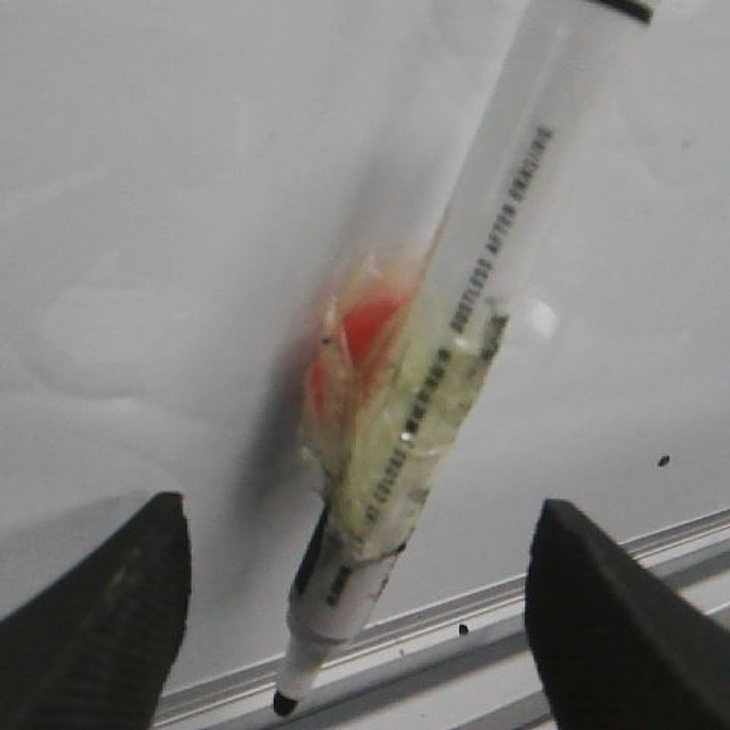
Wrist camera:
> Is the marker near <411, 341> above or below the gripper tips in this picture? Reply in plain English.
In the picture, the marker near <411, 341> is above the gripper tips.
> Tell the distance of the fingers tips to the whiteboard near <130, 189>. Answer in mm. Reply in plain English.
The distance from the fingertips to the whiteboard near <130, 189> is 63 millimeters.
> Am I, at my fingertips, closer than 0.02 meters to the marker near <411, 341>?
no
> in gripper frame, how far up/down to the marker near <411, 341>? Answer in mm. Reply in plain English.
The up/down offset of the marker near <411, 341> from the tool axis, in the gripper's own frame, is 32 millimeters up.
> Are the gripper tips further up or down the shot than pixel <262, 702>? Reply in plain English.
In the shot, the gripper tips appear further up.
